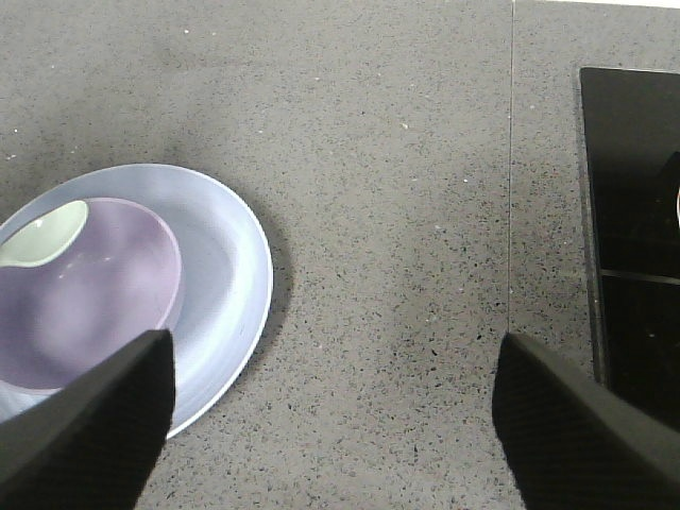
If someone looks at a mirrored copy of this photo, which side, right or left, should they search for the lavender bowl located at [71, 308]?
right
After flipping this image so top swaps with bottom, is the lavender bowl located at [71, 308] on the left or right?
left
